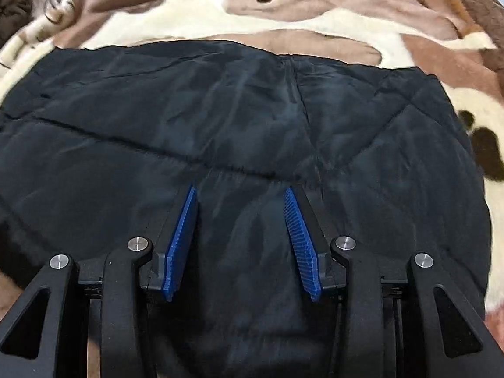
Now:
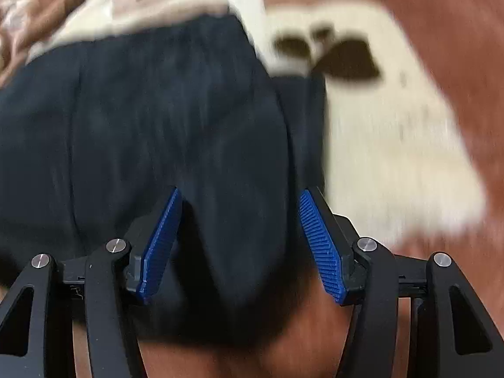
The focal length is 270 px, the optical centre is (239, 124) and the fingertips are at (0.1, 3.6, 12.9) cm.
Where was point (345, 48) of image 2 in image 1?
[483, 142]
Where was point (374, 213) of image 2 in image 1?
[491, 285]
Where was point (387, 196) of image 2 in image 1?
[501, 274]
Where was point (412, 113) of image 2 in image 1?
out of view
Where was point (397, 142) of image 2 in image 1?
out of view
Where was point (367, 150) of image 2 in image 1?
[495, 236]
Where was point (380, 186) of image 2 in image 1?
[501, 266]
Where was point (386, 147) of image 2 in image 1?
out of view
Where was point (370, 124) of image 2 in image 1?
[497, 214]
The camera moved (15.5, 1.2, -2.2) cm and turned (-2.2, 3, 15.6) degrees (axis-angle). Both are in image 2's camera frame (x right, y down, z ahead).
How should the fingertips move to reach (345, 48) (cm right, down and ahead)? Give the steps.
Same point in image 1: (483, 142)
Lens distortion: too large to triangulate
Depth by eye ≈ 24.9 cm
Right of the camera ≈ 10.6 cm
Down from the camera ≈ -7.7 cm
Offset = (right, down, depth) − fingertips = (10.6, -7.7, 24.9) − (0.1, 3.6, 12.9) = (10.5, -11.3, 12.0) cm
Between the fingers? no
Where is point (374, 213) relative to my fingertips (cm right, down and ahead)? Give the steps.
Same point in image 1: (491, 285)
Lens distortion: too large to triangulate
Depth by eye ≈ 16.4 cm
Right of the camera ≈ 9.4 cm
Down from the camera ≈ 6.2 cm
Offset = (right, down, depth) − fingertips = (9.4, 6.2, 16.4) − (0.1, 3.6, 12.9) = (9.3, 2.6, 3.5) cm
Between the fingers? no
